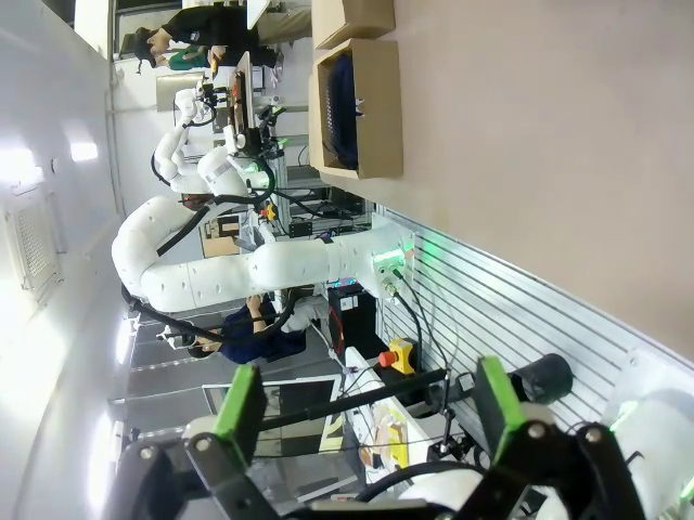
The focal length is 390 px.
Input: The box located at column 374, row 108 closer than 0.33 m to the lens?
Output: No.
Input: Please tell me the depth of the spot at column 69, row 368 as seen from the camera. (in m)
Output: 2.43 m.
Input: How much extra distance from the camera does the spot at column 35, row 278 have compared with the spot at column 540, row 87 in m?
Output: 1.75 m.
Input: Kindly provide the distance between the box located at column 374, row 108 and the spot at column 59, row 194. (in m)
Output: 3.26 m.
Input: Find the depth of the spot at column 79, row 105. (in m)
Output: 3.14 m.
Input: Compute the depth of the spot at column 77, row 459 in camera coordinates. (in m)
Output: 2.10 m.
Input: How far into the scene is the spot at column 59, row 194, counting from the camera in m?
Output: 2.67 m.
